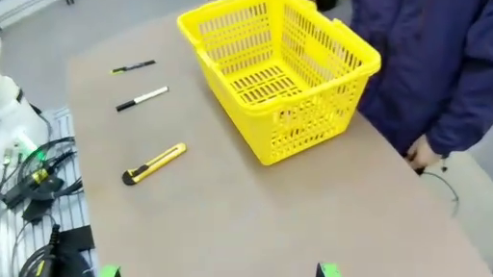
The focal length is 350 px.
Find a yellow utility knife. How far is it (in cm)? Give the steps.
Position in the image: (133, 176)
Edges: (123, 181), (186, 148)
Span in pixels = √((186 − 123)² + (181 − 148)²) = 71 px
True span ≈ 14.4 cm
Distance = focal length × true span ÷ span in pixels = 350 × 14.4 ÷ 71 = 71.0 cm
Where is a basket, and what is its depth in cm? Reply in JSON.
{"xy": [287, 70], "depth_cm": 79.8}
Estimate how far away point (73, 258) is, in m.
0.74
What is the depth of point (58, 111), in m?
1.11
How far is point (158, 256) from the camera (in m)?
0.58
